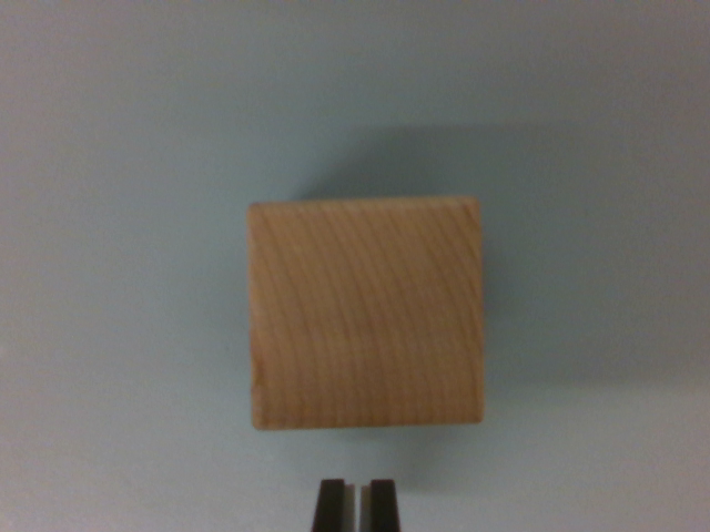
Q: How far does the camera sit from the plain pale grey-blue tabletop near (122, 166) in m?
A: I'd say 0.168 metres.
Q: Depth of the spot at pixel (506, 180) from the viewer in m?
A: Approximately 0.168 metres.
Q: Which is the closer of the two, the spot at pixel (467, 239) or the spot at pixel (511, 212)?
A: Pretty sure it's the spot at pixel (467, 239).
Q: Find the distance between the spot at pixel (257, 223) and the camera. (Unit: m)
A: 0.126 metres.
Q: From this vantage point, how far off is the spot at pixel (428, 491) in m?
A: 0.173 metres.
